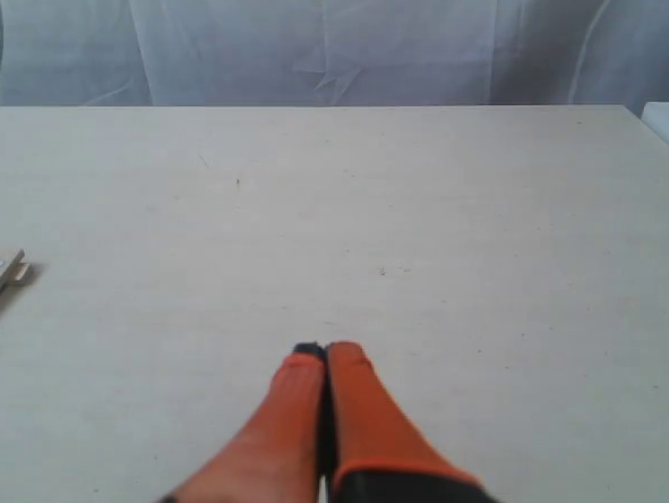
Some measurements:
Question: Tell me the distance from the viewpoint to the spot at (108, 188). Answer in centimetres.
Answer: 53.2 centimetres

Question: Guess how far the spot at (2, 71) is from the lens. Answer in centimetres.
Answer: 81.7 centimetres

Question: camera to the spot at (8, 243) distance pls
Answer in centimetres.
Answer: 45.8 centimetres

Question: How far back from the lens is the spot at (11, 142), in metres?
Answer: 0.619 metres

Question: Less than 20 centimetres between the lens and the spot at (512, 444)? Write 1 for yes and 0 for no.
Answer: 0

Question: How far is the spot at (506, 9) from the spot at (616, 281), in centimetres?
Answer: 45.5 centimetres

